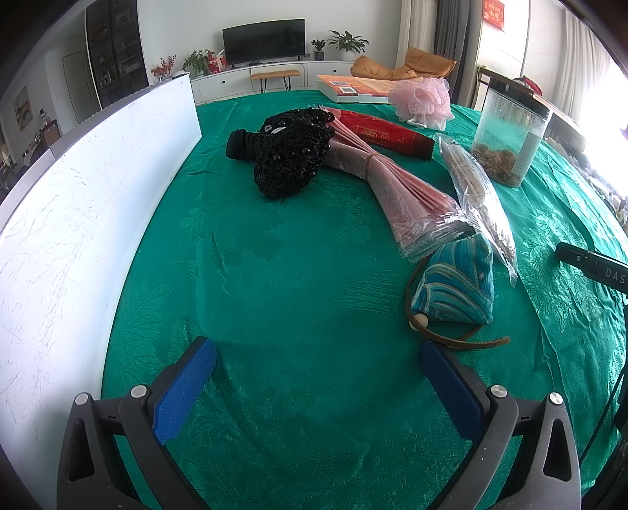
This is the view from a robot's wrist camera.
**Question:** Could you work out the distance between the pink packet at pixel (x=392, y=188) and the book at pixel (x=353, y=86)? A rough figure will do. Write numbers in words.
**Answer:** thirty-five centimetres

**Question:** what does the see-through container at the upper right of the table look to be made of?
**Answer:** It looks like clear plastic.

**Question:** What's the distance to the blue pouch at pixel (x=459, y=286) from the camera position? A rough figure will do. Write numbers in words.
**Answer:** ten centimetres

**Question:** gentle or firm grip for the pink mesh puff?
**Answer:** gentle

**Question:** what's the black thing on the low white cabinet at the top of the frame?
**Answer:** a flat-screen TV

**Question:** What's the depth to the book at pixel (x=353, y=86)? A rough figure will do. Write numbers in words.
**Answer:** thirty-five centimetres

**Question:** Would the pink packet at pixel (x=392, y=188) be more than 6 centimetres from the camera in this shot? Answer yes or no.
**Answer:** yes

